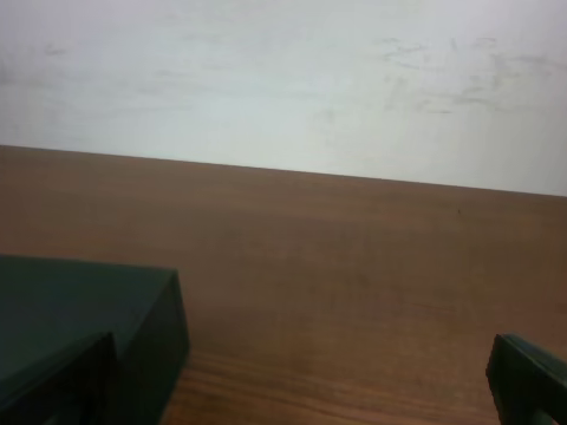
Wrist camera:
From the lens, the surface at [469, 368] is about 29.2 cm away.
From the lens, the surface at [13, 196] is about 56.7 cm away.
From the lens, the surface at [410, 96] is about 56.0 cm away.
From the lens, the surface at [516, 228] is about 48.3 cm away.
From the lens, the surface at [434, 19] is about 50.9 cm away.
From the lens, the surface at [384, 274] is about 39.5 cm away.
